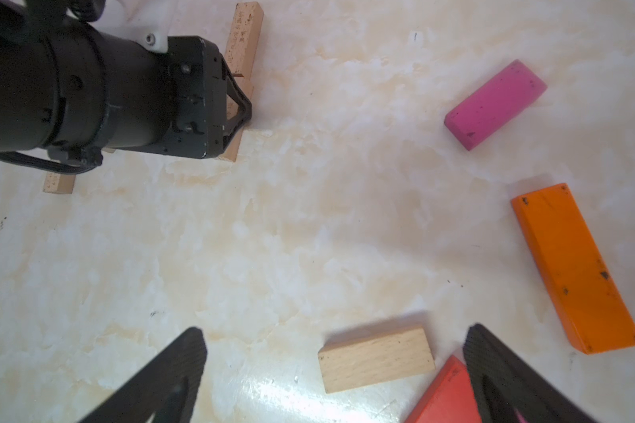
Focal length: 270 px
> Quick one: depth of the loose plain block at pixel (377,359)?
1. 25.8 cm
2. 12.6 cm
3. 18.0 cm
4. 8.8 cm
3. 18.0 cm
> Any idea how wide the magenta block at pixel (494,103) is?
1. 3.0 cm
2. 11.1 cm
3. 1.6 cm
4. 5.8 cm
1. 3.0 cm
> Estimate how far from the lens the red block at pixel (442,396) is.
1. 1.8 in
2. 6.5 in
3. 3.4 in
2. 6.5 in
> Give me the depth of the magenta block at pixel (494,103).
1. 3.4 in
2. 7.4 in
2. 7.4 in
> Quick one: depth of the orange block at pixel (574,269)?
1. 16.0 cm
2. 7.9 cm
1. 16.0 cm
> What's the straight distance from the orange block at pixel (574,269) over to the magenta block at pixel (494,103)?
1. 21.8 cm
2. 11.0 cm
2. 11.0 cm
